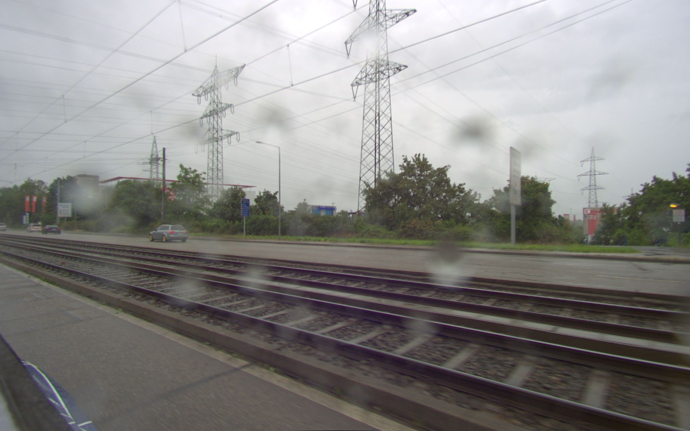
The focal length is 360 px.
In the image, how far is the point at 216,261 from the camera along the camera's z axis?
604 inches

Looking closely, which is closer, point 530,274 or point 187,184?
point 530,274

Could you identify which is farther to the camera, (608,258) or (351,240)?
(351,240)

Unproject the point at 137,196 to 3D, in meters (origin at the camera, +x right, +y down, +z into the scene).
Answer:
(-28.93, -2.53, 51.27)

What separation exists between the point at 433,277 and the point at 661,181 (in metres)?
43.7

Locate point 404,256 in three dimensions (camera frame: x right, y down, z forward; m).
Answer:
(3.13, 1.99, 17.31)

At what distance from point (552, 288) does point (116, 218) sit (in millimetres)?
67410

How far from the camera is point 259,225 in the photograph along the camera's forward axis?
38490 millimetres

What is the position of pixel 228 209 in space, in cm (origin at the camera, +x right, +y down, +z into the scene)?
(-1249, -56, 4030)

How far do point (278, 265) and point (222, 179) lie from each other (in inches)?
2525

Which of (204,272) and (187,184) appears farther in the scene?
(187,184)

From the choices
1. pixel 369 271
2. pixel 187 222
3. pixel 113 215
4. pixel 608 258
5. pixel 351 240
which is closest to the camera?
pixel 369 271

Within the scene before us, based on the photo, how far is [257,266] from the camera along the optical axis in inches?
535

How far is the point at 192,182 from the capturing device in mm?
48283

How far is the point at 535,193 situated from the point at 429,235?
28.0 ft

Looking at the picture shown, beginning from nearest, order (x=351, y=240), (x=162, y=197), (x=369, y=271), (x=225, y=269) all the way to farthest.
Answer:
(x=369, y=271) < (x=225, y=269) < (x=351, y=240) < (x=162, y=197)

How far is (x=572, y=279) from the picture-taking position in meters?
9.65

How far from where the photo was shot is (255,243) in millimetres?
30200

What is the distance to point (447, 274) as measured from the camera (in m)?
10.5

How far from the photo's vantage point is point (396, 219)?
1386 inches

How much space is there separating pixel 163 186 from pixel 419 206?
112ft

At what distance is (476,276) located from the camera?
10194 mm

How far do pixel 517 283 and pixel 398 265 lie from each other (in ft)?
17.9
